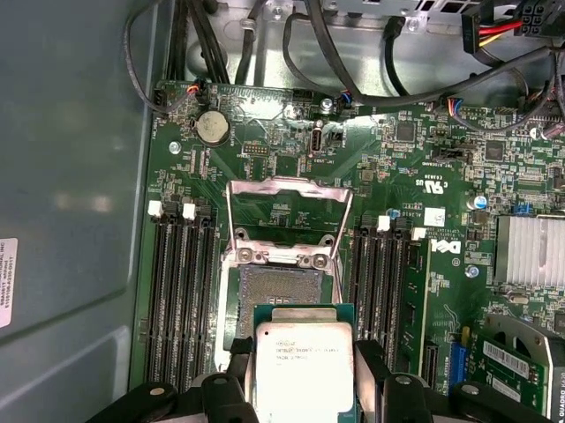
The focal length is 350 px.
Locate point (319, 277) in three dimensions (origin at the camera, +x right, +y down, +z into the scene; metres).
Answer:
(0.023, 0.038, 0.217)

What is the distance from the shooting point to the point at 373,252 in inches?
8.57

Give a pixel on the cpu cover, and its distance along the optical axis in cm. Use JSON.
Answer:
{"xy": [287, 183], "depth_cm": 16.7}

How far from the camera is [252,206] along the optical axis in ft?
0.727

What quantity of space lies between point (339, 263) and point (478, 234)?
0.091 metres

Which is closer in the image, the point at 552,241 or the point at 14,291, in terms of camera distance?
the point at 14,291

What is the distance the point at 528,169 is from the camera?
0.222 metres

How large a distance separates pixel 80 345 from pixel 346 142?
18.6 centimetres

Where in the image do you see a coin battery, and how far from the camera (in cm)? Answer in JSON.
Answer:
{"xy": [212, 129], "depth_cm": 21.9}

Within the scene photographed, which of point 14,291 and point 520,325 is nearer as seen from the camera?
point 14,291

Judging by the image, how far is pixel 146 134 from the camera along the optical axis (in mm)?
219

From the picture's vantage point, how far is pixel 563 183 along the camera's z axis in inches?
8.65

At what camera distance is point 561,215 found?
8.59 inches

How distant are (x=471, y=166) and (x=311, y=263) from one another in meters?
0.121

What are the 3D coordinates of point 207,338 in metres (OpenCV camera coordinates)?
(-0.048, 0.077, 0.219)

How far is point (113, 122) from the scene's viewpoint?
18.0 cm

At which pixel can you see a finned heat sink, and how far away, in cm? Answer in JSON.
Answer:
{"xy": [530, 250], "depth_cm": 20.9}

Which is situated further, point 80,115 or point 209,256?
point 209,256

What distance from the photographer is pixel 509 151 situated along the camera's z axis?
22.2 centimetres

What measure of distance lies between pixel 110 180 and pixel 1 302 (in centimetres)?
8.2

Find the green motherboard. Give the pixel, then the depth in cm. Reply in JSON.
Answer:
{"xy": [264, 149], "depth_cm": 22.3}
